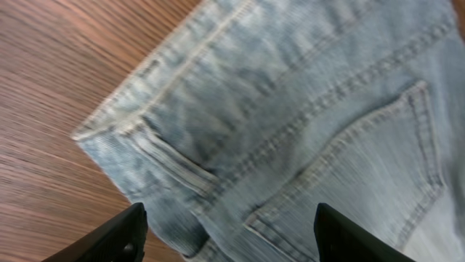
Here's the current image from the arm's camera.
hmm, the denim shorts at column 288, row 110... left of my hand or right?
Right, I think.

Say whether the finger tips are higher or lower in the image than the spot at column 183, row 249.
In the image, the finger tips appear higher than the spot at column 183, row 249.

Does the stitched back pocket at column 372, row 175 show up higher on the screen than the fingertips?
Yes.

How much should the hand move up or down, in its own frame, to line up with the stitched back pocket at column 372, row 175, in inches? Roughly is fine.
The gripper should go 1 inch down.

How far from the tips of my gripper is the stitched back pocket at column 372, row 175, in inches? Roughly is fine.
It measures 5 inches.

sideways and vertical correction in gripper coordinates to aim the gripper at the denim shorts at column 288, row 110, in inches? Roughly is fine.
The gripper should go 1 inch to the right and 1 inch up.

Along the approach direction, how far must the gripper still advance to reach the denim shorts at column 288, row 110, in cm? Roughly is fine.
Roughly 5 centimeters.

